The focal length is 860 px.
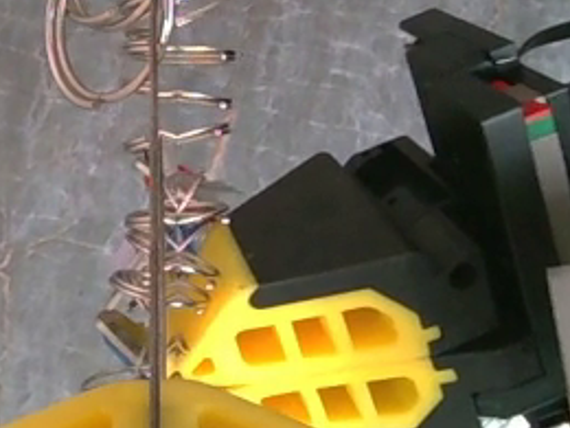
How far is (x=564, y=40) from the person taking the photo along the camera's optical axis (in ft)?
1.409

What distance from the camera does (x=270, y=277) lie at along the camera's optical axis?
0.620ft

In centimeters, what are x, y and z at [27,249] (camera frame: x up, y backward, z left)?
(-1.8, -41.0, 12.5)

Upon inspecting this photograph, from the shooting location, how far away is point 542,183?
17.7cm

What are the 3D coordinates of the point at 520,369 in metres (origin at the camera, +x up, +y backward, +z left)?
(-0.031, -0.195, -0.048)

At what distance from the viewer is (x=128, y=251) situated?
0.415m

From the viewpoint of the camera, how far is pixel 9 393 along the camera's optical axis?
41.7 centimetres

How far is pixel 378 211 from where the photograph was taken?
0.649 feet

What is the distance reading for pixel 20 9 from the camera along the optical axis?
0.396 meters

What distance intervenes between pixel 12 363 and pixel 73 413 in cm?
35.5

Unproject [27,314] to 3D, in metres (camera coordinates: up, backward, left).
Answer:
(-0.049, -0.414, 0.125)

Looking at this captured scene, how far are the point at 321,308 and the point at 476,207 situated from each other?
39 mm

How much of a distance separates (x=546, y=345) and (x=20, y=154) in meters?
0.284

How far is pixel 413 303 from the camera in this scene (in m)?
0.188

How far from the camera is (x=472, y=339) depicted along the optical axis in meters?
0.194

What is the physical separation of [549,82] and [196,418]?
0.123 metres

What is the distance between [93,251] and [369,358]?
246 mm

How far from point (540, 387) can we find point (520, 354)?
1.0 centimetres
